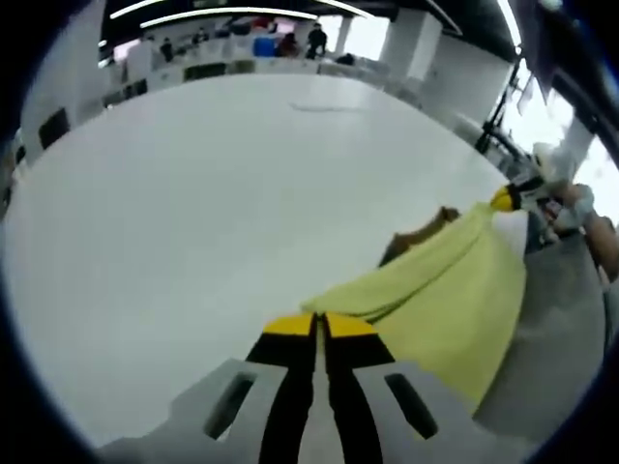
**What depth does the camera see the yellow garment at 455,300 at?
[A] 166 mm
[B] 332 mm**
A

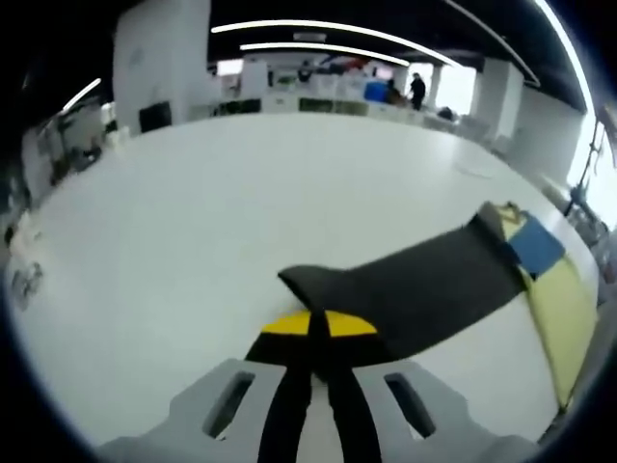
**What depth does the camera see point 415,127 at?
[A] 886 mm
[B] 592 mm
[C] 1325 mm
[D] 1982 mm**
A

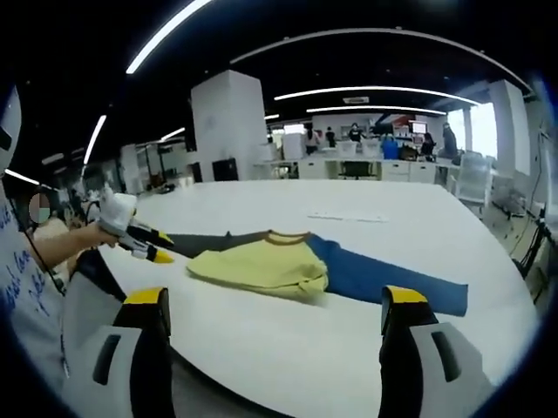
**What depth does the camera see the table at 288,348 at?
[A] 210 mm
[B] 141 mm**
A

